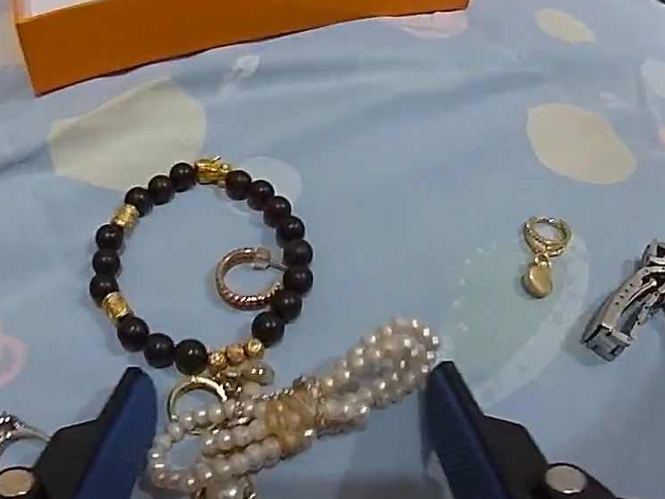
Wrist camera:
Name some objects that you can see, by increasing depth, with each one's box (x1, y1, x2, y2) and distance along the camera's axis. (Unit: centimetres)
1. black bead bracelet: [88, 157, 313, 375]; 13.3 cm
2. gold earring: [214, 248, 286, 311]; 14.5 cm
3. gold earring: [521, 217, 572, 299]; 15.2 cm

